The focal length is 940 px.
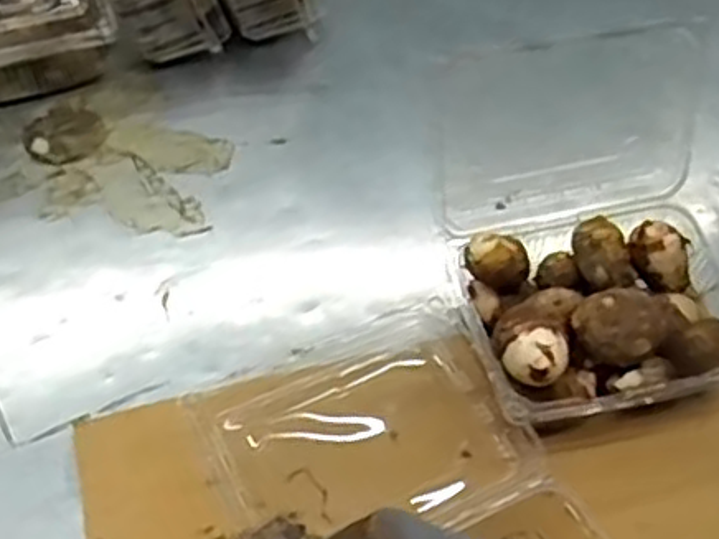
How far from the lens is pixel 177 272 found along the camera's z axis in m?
0.635

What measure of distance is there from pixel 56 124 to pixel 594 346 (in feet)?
1.405

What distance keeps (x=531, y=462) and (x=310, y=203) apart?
0.826 feet

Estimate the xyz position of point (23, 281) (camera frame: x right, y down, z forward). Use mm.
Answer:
(-221, 7, 624)

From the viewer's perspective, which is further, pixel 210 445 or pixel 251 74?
pixel 251 74

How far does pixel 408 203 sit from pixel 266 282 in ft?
0.387

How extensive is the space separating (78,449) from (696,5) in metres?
0.644

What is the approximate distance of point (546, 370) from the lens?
51.8cm

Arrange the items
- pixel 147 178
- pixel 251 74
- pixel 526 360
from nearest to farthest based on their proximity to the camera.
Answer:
1. pixel 526 360
2. pixel 147 178
3. pixel 251 74

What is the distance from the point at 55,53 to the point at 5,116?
0.061 meters

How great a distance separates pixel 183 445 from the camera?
1.799ft

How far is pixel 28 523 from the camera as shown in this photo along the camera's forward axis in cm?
53.6

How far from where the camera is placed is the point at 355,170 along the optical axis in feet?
2.267

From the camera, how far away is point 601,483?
55.4 centimetres

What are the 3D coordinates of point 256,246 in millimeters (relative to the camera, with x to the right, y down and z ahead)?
(-71, -16, 653)

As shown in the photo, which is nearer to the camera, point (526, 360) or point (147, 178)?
point (526, 360)

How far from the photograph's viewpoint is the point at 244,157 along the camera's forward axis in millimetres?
696

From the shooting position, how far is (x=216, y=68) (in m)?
0.764

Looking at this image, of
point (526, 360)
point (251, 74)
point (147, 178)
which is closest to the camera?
point (526, 360)

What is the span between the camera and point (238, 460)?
21.03 inches

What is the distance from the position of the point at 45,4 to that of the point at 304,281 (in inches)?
10.82

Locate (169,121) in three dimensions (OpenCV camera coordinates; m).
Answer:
(-0.145, -0.113, 0.719)
